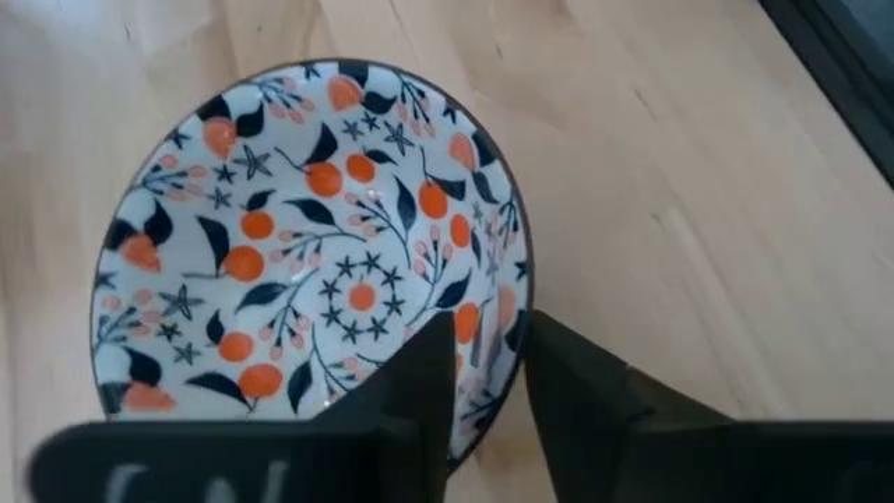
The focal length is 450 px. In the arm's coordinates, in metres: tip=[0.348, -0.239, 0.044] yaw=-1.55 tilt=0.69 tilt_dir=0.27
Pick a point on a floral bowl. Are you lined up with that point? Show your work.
Floral bowl: at (317, 224)
Spot straight below the gripper: (492, 334)
Error right in the picture ≈ -0.052 m
Error up in the picture ≈ 0.036 m
Picture right, in the arm's axes = (cos(yaw), sin(yaw)) = (cos(-1.55), sin(-1.55)) = (0.021, -1.000)
Picture up, in the arm's axes = (-sin(yaw), cos(yaw)) = (1.000, 0.021)
Move = error right × picture right + error up × picture up = -0.052 × (0.021, -1.000) + 0.036 × (1.000, 0.021) = (0.035, 0.053) m
Target = tip + move = (0.348, -0.239) + (0.035, 0.053) = (0.383, -0.186) m
Length of the move = √(0.035² + 0.053²) = 0.064 m
Lined up (within 0.02 m)? 0.064 ≥ 0.02, so no
